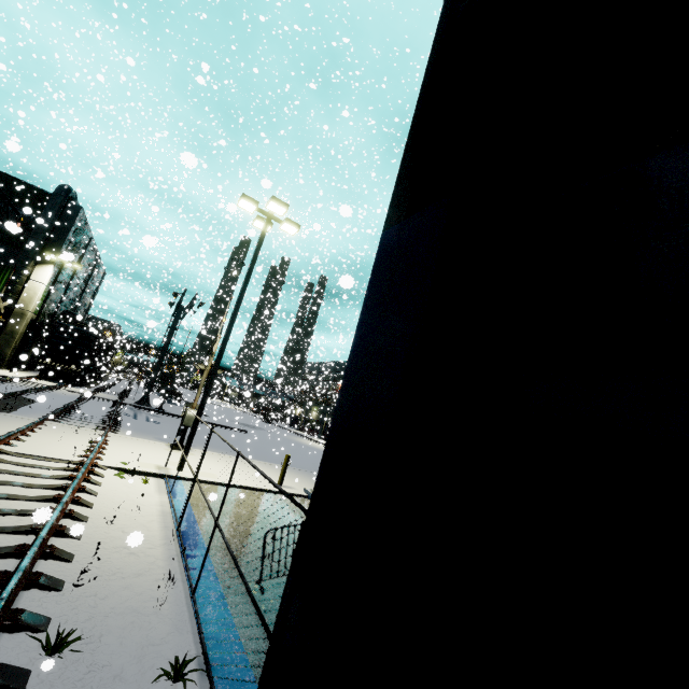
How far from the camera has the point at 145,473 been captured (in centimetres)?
1025

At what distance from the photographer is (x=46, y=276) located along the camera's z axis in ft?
94.3

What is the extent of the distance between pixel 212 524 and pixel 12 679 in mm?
5099

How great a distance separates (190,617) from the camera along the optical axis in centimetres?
458

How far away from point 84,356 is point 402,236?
34841 millimetres

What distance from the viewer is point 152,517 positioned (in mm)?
7473

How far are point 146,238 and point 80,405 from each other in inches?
837

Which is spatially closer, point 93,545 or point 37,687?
point 37,687

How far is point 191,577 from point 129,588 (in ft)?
2.98

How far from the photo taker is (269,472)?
15.3 m

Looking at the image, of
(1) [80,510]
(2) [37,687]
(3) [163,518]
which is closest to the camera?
(2) [37,687]

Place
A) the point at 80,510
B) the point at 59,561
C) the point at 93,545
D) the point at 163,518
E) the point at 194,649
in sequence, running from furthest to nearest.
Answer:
the point at 163,518
the point at 80,510
the point at 93,545
the point at 59,561
the point at 194,649

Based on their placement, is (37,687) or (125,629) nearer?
(37,687)

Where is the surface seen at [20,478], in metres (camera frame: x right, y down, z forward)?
(-6.95, 2.88, 7.40)

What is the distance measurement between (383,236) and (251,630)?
5.37m

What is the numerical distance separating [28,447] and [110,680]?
29.2ft

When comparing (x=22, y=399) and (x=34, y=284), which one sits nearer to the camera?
(x=22, y=399)

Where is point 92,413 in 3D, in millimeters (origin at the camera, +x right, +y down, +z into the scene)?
(-13557, 3729, 18500)

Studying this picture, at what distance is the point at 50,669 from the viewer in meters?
3.03

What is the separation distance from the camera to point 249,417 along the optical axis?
62562 millimetres

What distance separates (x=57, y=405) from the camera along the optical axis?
1816 centimetres

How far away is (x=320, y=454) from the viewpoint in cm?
3103

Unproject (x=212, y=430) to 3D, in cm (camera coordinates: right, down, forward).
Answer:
(-284, 184, 742)
